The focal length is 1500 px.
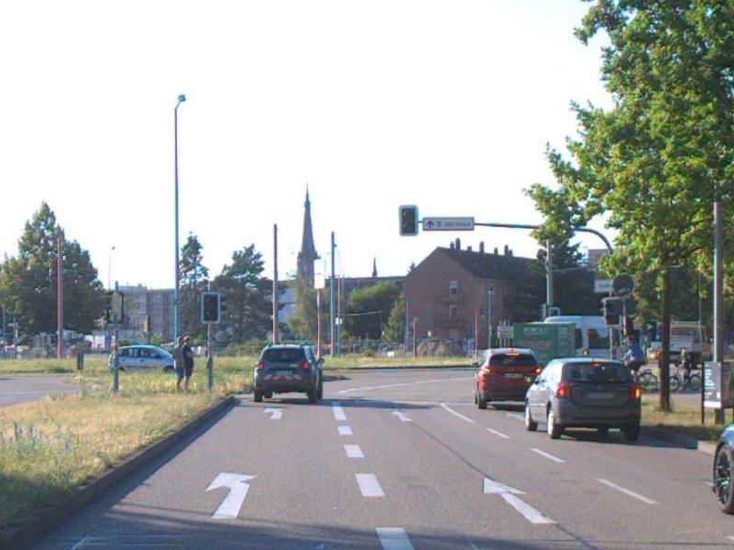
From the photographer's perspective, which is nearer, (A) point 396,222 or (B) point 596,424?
(B) point 596,424

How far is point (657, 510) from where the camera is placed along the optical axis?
1530 cm

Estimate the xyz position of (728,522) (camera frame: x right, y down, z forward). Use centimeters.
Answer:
(344, 225, 1431)

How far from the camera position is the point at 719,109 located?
990 inches

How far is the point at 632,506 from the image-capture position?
1566 cm

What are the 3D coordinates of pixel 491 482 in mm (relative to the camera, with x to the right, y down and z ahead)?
(1485, 2378, 17917)

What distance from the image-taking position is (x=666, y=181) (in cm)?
2741

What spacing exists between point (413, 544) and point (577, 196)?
22.5 metres

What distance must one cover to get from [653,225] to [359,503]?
18.6 m

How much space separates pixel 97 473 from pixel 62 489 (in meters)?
2.32

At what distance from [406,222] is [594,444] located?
82.6 ft

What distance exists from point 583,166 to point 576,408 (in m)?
7.86

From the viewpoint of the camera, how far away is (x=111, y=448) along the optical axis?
1989cm

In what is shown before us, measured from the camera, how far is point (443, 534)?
12.9 metres

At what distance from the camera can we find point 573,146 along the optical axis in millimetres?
35771

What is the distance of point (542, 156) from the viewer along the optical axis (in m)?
33.5

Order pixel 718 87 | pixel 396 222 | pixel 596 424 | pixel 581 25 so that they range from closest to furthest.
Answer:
pixel 718 87 < pixel 581 25 < pixel 596 424 < pixel 396 222

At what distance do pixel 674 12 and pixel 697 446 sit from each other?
6.98 meters

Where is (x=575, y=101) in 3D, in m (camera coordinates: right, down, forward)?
(4.94, -3.91, 35.98)

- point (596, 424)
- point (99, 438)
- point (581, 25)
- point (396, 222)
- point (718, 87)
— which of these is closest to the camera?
point (99, 438)

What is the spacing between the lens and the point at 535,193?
121ft

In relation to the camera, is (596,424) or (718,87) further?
(596,424)
